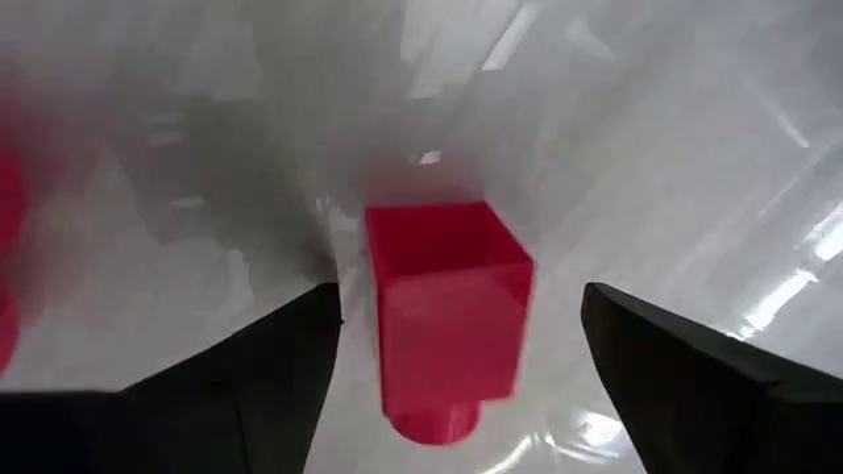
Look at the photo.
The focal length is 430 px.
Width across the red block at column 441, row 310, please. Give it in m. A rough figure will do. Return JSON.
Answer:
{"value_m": 0.03}
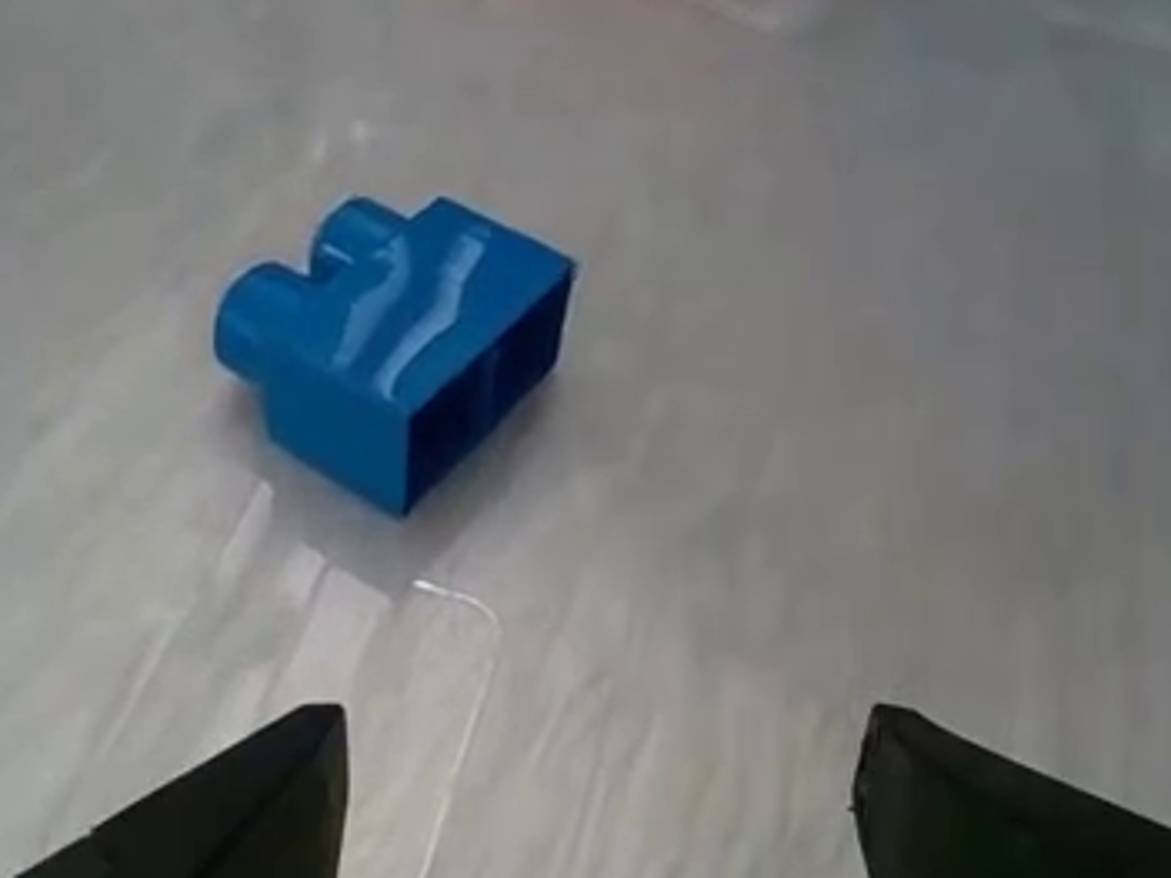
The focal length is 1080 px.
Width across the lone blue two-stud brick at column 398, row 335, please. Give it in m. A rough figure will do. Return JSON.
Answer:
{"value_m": 0.07}
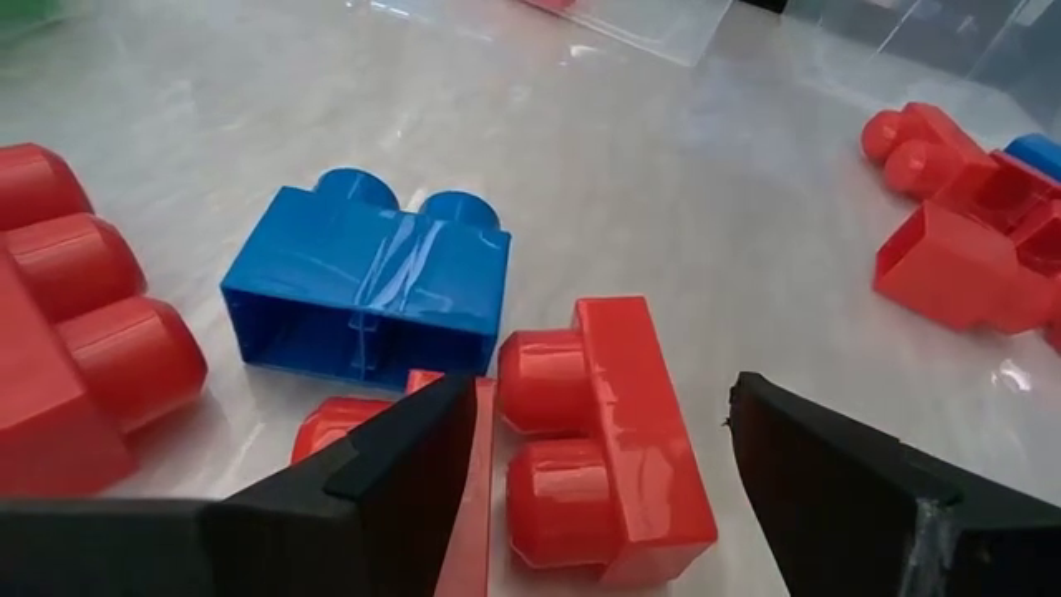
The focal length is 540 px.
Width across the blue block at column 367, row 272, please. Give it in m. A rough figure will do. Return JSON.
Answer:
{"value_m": 0.06}
